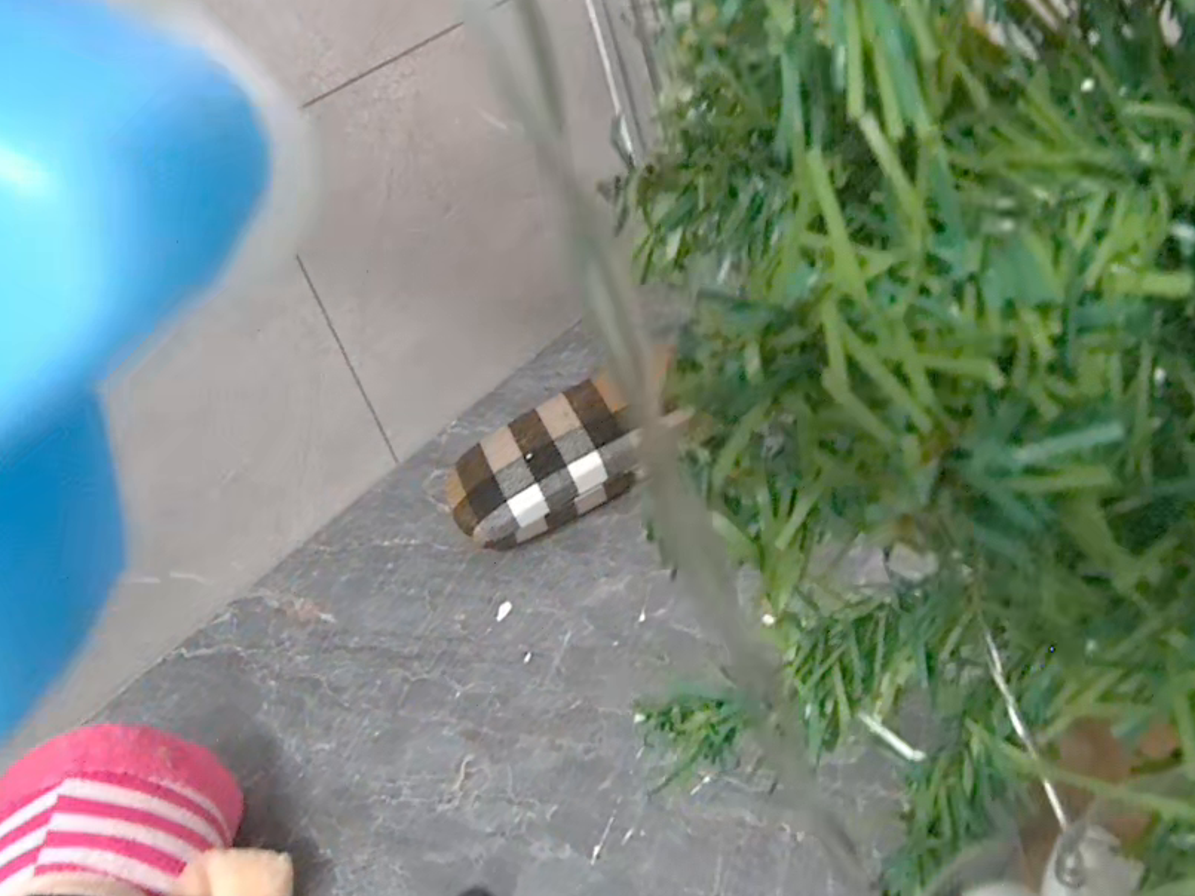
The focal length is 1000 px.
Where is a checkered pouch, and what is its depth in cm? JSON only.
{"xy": [551, 463], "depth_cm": 48.4}
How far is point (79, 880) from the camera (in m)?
0.32
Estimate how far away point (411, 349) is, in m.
0.66
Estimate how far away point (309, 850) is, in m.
0.39
